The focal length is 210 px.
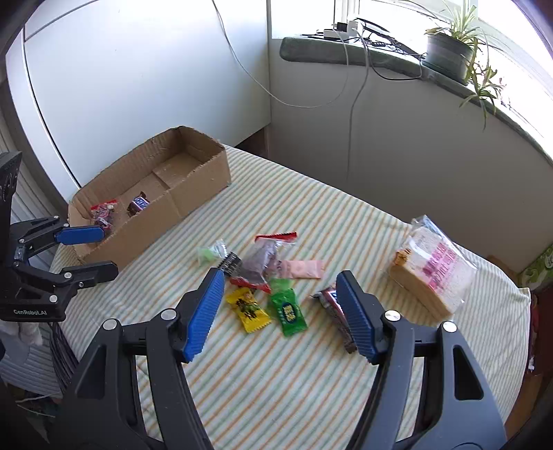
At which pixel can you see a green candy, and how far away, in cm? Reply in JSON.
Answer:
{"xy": [207, 254], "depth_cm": 23.8}

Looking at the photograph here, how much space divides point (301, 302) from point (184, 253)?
0.506ft

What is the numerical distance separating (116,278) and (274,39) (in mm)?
703

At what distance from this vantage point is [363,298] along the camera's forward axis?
0.284 ft

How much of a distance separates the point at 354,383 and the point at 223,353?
13.3cm

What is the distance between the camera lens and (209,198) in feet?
1.001

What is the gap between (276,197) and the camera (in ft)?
1.000

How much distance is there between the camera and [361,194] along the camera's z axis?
67.0cm

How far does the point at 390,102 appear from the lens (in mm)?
428

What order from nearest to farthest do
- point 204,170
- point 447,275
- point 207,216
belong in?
point 447,275
point 204,170
point 207,216

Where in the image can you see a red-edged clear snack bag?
[103,215]

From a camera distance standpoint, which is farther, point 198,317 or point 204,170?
point 204,170

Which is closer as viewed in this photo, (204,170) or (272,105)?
(204,170)

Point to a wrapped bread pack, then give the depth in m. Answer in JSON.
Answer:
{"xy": [432, 270], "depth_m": 0.184}

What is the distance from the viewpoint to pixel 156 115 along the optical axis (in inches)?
14.22

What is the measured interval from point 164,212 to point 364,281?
258mm

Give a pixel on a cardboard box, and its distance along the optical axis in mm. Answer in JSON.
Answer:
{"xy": [194, 204], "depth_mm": 284}

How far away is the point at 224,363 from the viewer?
16.9cm

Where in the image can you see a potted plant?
(449, 52)

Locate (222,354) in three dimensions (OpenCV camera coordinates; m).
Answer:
(-0.056, 0.135, 0.176)

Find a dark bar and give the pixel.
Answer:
(334, 305)

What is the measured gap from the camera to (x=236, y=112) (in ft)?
1.846

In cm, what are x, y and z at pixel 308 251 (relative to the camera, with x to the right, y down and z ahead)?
(3.6, 3.9, 25.0)
